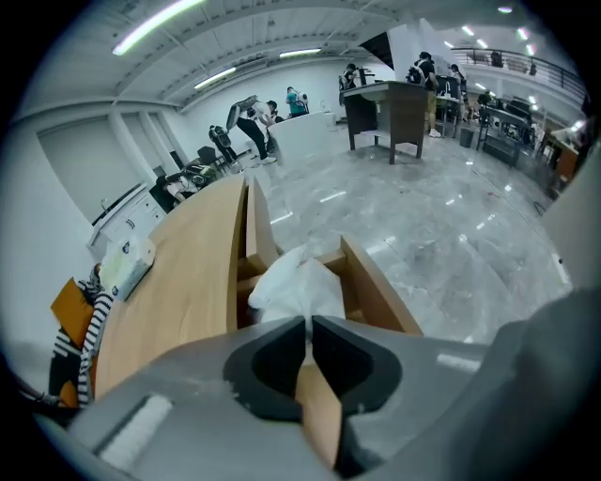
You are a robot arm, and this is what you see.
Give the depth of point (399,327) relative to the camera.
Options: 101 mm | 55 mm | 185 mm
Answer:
101 mm
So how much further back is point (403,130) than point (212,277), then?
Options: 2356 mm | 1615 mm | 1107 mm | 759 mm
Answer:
759 mm
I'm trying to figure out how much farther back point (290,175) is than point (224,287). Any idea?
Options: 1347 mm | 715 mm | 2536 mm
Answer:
1347 mm
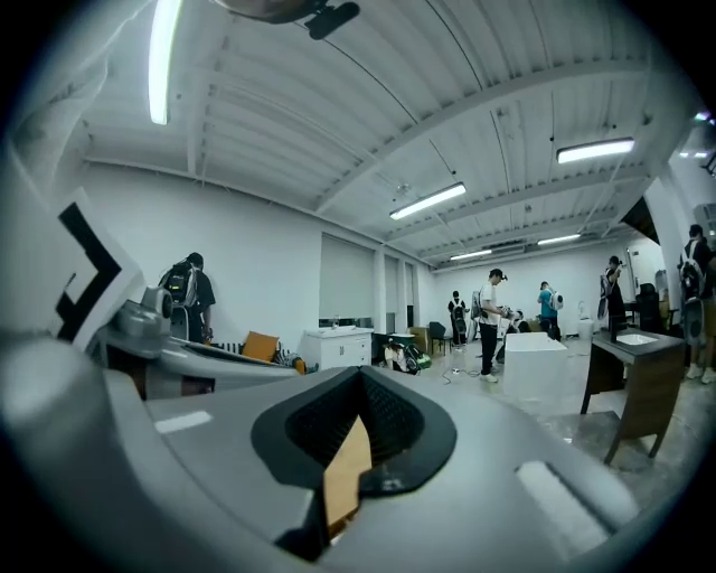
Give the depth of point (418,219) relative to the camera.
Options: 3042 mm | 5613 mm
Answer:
3042 mm
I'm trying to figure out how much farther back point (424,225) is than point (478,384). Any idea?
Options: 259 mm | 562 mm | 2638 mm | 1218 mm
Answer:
1218 mm
